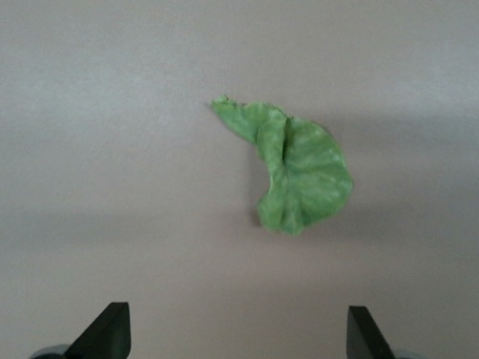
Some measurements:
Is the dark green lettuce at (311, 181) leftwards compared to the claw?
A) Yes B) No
B
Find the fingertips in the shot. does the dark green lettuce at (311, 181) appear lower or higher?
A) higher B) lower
A
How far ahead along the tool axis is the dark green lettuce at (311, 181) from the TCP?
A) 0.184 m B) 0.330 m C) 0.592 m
A
